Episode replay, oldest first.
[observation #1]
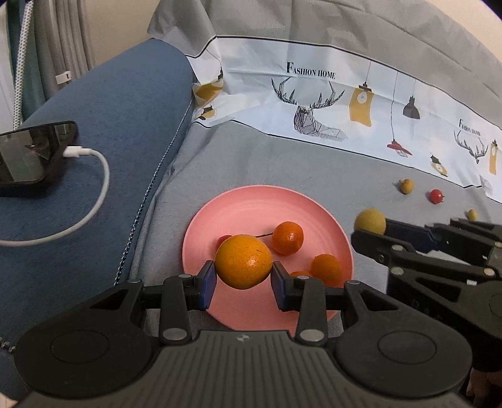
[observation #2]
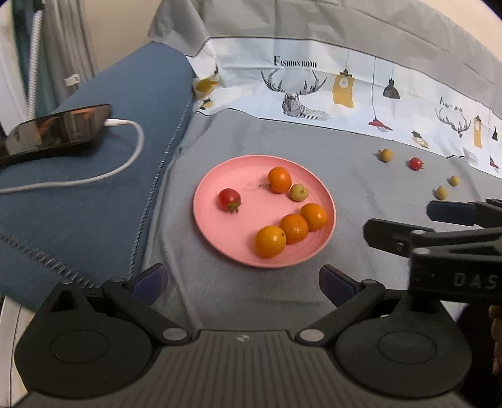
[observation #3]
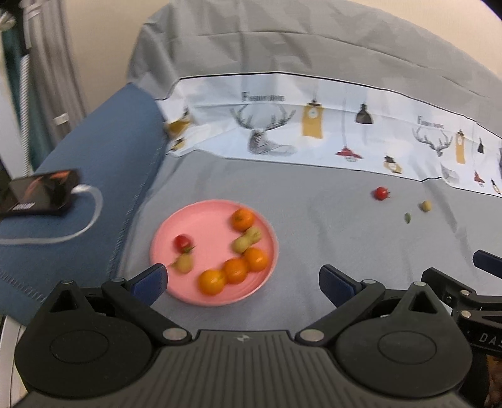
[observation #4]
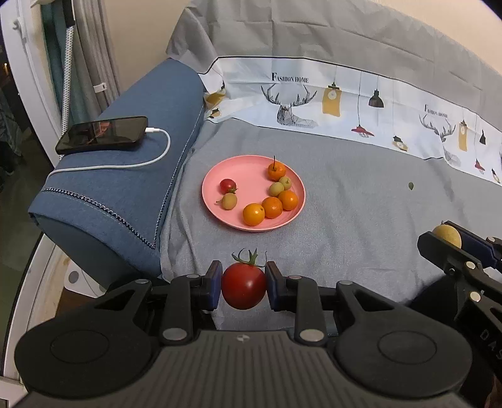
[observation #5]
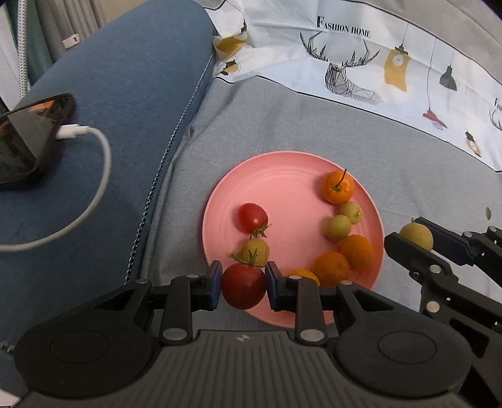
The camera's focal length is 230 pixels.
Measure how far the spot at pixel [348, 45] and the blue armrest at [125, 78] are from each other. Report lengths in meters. Close to 0.460 m.
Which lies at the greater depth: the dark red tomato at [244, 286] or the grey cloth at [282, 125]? Farther: the grey cloth
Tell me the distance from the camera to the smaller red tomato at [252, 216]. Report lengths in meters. Approximately 0.235 m.
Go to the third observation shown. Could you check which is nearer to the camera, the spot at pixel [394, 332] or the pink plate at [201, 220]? The spot at pixel [394, 332] is closer.
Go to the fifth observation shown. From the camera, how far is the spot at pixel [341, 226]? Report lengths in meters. Roughly 0.235 m.
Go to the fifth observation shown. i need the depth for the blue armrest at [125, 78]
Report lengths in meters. The blue armrest at [125, 78] sits about 0.180 m away.
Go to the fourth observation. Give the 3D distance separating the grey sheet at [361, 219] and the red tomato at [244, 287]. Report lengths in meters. Close to 0.391 m.
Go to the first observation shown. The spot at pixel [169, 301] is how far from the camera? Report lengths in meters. 0.079 m, roughly.
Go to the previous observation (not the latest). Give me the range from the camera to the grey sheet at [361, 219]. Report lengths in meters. Looks like 0.436 m.
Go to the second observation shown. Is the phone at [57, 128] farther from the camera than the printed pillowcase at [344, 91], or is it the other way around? Probably the printed pillowcase.
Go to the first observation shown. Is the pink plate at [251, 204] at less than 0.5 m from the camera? Yep
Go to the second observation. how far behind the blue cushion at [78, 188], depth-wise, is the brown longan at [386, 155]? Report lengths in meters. Roughly 0.260 m.
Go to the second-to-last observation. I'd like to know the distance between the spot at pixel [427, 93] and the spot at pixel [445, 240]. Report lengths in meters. The distance is about 0.882 m.
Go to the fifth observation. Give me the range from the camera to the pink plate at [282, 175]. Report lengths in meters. Somewhere near 0.278 m.
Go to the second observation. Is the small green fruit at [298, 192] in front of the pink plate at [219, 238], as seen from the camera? Nope
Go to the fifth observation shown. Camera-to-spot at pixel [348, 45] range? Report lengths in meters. 0.380 m or so.
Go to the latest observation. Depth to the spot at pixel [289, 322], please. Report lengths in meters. It's about 0.194 m away.
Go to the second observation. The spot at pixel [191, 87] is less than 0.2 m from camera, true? Nope
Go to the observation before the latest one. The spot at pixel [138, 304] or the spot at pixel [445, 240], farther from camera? The spot at pixel [445, 240] is the farther one.
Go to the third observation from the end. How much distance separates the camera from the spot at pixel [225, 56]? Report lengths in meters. Somewhere near 0.541 m.
